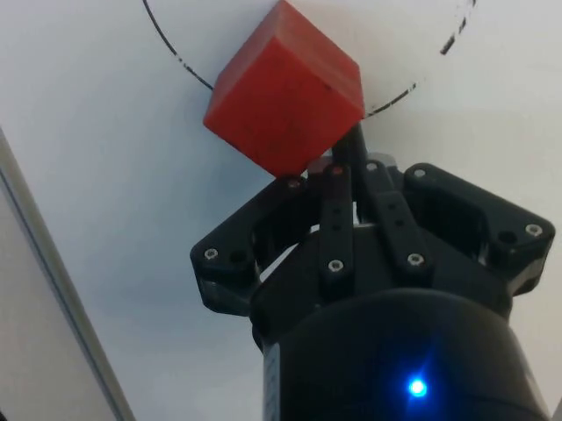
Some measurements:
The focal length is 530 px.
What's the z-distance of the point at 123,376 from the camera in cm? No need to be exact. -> Roughly 43 centimeters.
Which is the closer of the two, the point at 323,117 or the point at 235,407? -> The point at 323,117 is in front.
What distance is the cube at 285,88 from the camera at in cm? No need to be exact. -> Close to 19 centimeters.
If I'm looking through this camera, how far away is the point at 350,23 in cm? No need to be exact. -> I'd estimate 24 centimeters.
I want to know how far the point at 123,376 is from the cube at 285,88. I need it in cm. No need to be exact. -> About 32 centimeters, straight-line.
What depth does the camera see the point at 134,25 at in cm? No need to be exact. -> 25 centimeters from the camera.
